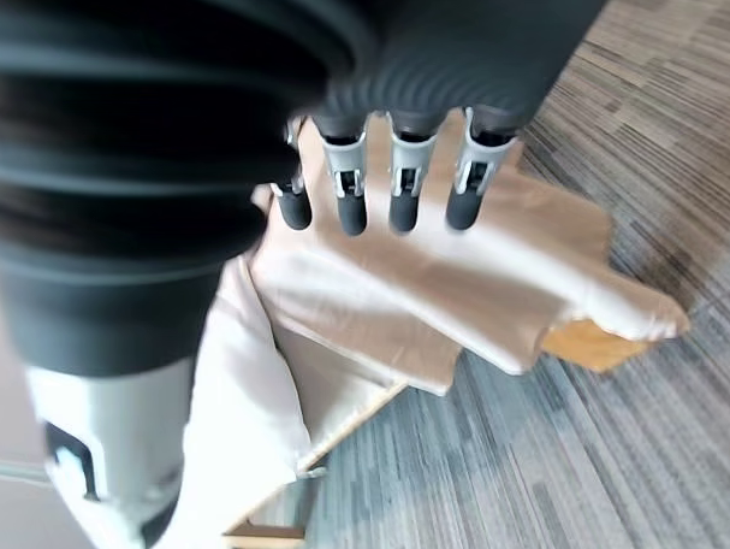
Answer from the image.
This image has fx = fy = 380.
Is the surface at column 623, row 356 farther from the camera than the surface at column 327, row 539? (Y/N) N.
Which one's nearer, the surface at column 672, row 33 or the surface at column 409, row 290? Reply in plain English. Measured from the camera, the closer of the surface at column 672, row 33 and the surface at column 409, row 290 is the surface at column 409, row 290.
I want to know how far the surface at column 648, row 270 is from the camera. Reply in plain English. The depth of the surface at column 648, row 270 is 59.1 centimetres.
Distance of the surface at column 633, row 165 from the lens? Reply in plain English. The distance between the lens and the surface at column 633, row 165 is 67.4 centimetres.
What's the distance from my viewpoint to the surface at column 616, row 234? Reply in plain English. From the viewpoint of this photo, the surface at column 616, row 234 is 65.4 centimetres away.
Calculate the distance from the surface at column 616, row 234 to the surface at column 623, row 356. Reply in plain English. The estimated distance from the surface at column 623, row 356 to the surface at column 616, row 234 is 21.3 centimetres.
